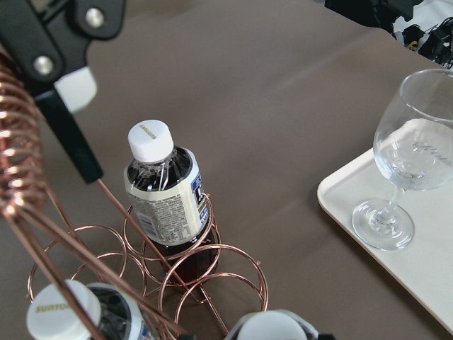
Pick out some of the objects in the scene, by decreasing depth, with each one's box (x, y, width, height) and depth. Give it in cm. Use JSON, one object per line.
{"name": "white tray", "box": [318, 149, 135, 185], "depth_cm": 35.5}
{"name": "clear wine glass", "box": [352, 69, 101, 181], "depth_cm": 25.4}
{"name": "plastic bottle with white cap", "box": [124, 120, 91, 162], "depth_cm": 24.7}
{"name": "plastic bottle with white cap", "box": [26, 280, 134, 60], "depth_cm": 15.8}

